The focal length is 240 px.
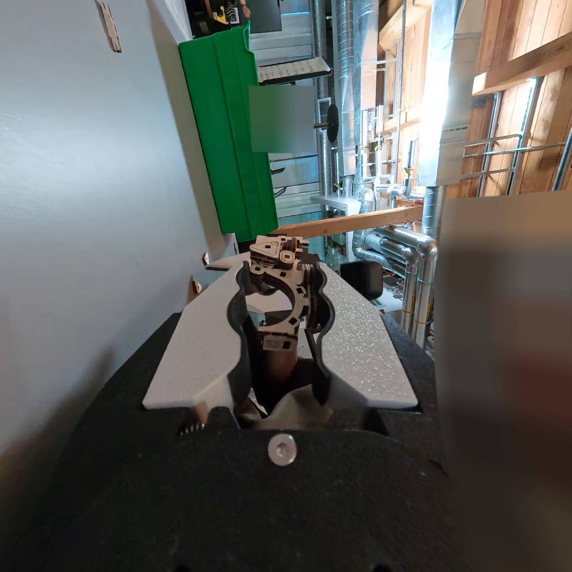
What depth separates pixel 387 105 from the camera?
4.18m

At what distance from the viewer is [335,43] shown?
173.13 inches

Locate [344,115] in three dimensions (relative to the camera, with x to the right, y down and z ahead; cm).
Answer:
(114.7, -334.9, 470.4)

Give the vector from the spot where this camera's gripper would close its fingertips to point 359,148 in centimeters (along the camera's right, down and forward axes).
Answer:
(133.6, -250.2, 423.1)

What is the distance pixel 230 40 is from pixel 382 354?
451 millimetres

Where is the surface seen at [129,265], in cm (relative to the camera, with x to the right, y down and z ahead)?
(-8.0, -1.0, 12.2)

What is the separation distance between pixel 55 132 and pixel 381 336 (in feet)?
0.46

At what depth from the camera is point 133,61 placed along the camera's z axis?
0.560ft

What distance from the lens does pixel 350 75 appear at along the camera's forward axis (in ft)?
14.35

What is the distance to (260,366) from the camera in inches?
16.99

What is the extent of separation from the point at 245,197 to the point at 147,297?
1.034 ft

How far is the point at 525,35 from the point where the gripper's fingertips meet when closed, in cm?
375.8

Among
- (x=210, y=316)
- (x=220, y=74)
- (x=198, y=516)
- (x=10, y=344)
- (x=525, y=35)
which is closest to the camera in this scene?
(x=198, y=516)

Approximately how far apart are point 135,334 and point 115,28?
18.0 cm

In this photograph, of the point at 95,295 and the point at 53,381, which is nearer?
the point at 53,381

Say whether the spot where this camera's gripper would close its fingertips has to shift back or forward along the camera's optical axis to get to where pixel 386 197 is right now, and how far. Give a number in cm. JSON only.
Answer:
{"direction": "forward", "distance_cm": 398.2}

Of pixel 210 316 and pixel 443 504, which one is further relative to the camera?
pixel 210 316

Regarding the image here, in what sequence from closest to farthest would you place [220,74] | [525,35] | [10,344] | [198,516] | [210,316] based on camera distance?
[198,516]
[10,344]
[210,316]
[220,74]
[525,35]

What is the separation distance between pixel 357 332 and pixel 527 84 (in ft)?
11.91

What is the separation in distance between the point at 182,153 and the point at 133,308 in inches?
8.31

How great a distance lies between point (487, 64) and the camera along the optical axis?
2.52 meters

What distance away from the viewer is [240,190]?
1.323 ft

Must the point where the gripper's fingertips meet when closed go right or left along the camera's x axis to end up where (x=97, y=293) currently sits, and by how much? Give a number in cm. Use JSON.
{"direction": "left", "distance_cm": 7.5}

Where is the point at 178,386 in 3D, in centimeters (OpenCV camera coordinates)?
(-3.0, 2.8, 6.6)

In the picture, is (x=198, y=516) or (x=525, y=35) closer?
(x=198, y=516)

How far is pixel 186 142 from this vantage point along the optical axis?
0.953 feet

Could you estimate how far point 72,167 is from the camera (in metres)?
0.09
